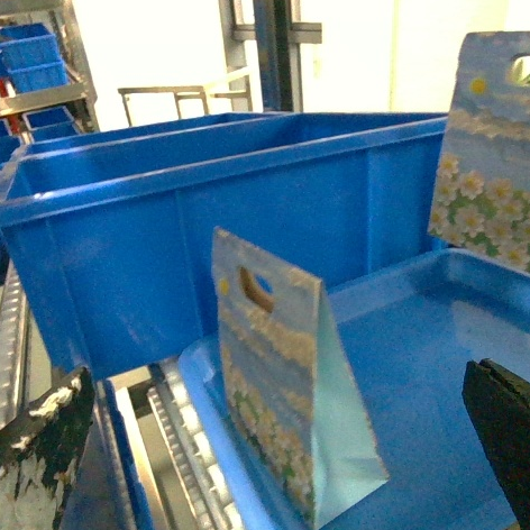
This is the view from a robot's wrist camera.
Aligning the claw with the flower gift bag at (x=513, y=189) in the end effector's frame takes 18.6 cm to the right and 3.7 cm down.
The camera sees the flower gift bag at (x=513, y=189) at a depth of 31.9 cm.
